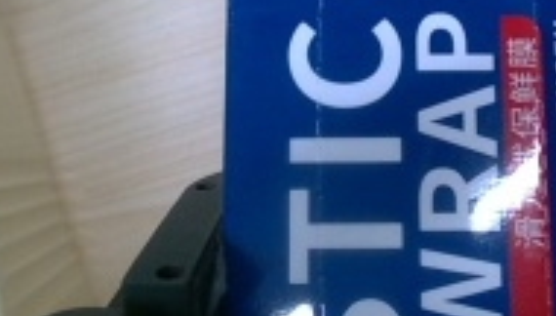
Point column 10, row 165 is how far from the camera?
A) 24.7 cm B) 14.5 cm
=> A) 24.7 cm
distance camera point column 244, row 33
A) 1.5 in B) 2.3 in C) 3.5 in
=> C) 3.5 in
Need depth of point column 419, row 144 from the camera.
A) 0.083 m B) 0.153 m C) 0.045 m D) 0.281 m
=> A) 0.083 m
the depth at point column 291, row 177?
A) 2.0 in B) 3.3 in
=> B) 3.3 in
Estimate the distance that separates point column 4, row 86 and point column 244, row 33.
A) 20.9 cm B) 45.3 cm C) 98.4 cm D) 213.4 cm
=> A) 20.9 cm
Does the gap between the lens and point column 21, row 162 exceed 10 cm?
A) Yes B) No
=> A) Yes
